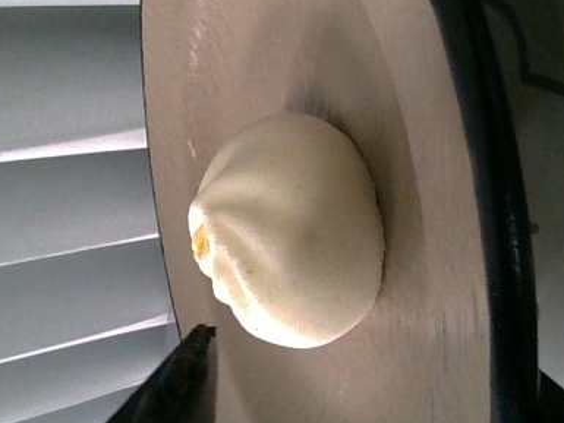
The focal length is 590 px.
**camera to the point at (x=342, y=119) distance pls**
Maybe 138 millimeters.

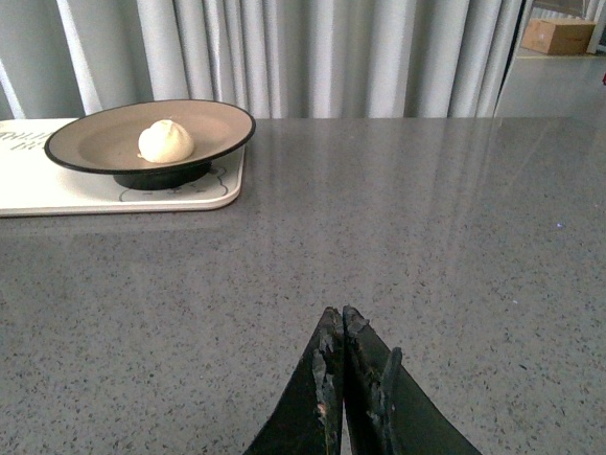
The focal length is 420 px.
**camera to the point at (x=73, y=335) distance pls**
Maybe 276 millimeters.

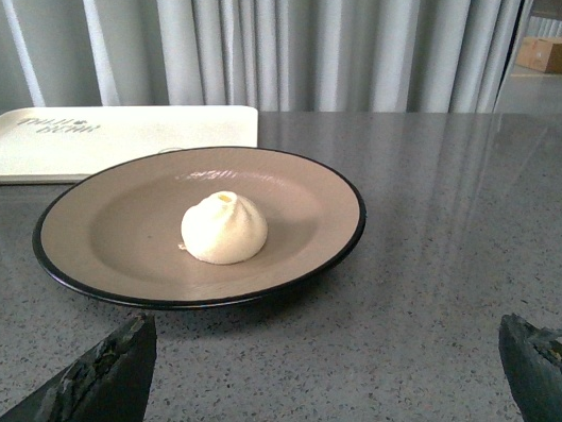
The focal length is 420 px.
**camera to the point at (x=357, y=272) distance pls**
Maybe 311 millimeters.

